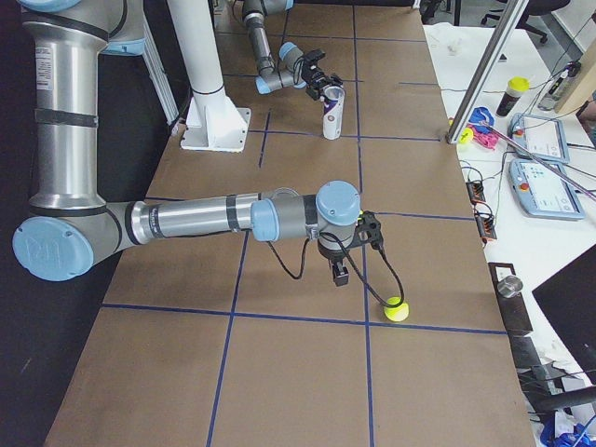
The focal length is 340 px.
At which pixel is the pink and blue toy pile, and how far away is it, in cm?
(484, 131), 160.5 cm
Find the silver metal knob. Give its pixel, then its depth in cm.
(508, 287), 107.9 cm
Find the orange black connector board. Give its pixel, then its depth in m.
(484, 218), 1.299 m
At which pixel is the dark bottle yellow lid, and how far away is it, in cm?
(516, 85), 156.0 cm
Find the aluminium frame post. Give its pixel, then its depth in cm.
(509, 25), 103.8 cm
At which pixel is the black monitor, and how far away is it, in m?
(565, 299), 0.897 m
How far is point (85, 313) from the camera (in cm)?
111.0
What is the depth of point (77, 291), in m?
1.07
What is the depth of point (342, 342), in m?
0.98
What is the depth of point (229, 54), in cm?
182.7
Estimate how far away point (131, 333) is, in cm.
98.7
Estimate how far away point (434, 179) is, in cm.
132.7
